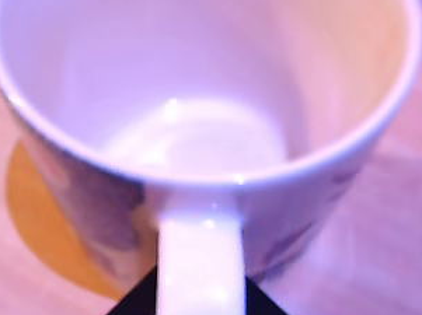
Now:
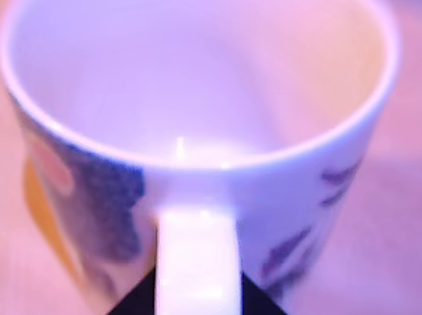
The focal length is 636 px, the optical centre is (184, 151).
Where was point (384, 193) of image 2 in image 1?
[374, 178]
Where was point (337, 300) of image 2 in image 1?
[327, 283]
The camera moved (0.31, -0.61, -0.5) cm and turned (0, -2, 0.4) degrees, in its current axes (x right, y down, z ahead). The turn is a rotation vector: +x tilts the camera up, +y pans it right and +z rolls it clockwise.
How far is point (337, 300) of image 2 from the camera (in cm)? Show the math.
Match in image 1: (327, 283)
Lens distortion: small
With the camera's turn undone = (327, 283) rotated by (0, 2, -0.4) degrees = (351, 283)
Shift in y = 283 - 300 = -17 px
Pixels from centre = 283 - 151 = 132 px
Depth = (focal length * move down - pixels from centre * move ahead) / shift = (636 * (-0.61) - 132 * (-0.5)) / (-17) = (-387.96 - (-66)) / (-17) = -321.96 / (-17) = 18.9 cm
